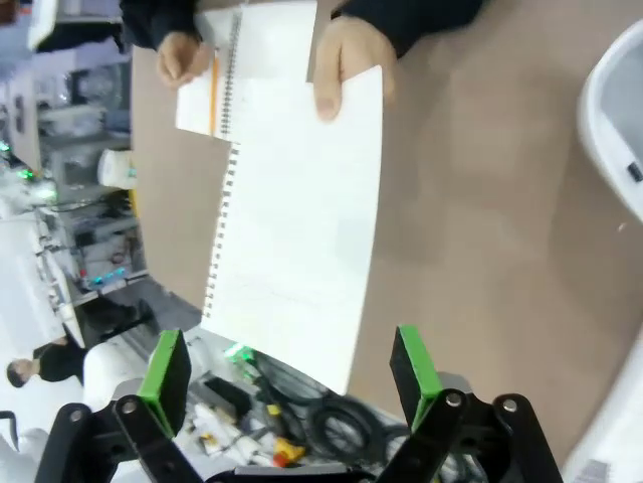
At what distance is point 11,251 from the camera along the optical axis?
2108mm

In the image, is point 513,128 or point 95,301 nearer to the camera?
point 513,128

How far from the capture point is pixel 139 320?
3201 mm

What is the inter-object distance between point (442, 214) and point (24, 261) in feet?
10.05

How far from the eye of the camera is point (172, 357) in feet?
0.38

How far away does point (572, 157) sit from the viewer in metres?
0.27

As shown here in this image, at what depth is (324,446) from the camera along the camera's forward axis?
0.85 meters

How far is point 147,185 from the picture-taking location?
0.78 m

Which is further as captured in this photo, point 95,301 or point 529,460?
point 95,301

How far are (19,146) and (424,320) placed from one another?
3.20 meters

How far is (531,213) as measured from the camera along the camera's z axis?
1.029 ft

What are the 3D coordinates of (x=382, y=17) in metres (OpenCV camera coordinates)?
(0.053, -0.212, 0.286)

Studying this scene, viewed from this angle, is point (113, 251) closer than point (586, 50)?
No

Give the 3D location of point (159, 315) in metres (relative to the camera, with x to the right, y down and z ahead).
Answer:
(-1.478, 0.599, 3.006)

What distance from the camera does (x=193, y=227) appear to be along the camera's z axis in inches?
27.56

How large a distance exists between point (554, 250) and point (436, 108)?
186 mm

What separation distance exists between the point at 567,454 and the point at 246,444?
1.00 metres

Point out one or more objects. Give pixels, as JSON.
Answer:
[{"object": "white paper", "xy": [302, 231]}]
